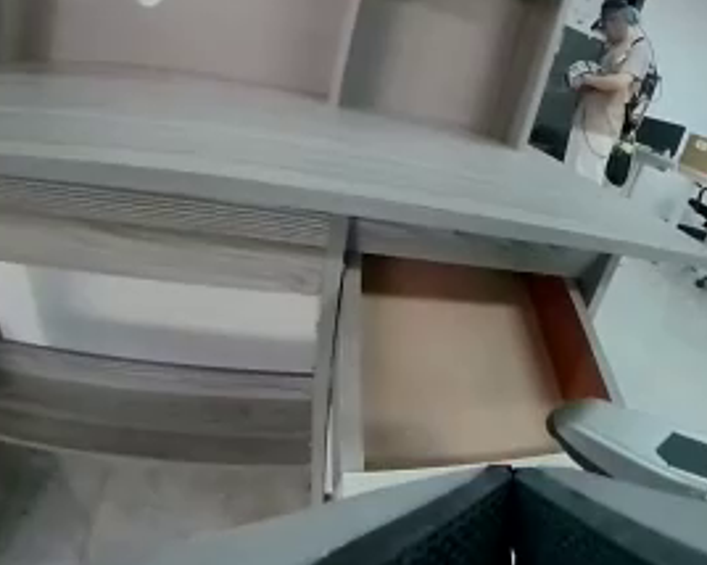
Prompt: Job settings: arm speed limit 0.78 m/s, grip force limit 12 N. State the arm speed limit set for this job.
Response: 0.78 m/s

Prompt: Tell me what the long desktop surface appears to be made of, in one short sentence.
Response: It appears to be made of wood or a wood-effect board with a pale grey grain.

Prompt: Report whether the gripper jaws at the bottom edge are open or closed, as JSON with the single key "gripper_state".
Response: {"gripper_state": "closed"}

Prompt: depth of the spot at pixel [668, 236]
Give it in cm.
Response: 25 cm

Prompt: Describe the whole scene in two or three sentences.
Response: The view shows a pale grey, wood-look piece of furniture with shelf compartments above a long top and a pulled-out, empty-looking compartment below it. In the upper right, someone wearing a dark cap stands in a bright room with some equipment nearby. Parts of the gripper show along the bottom edge.

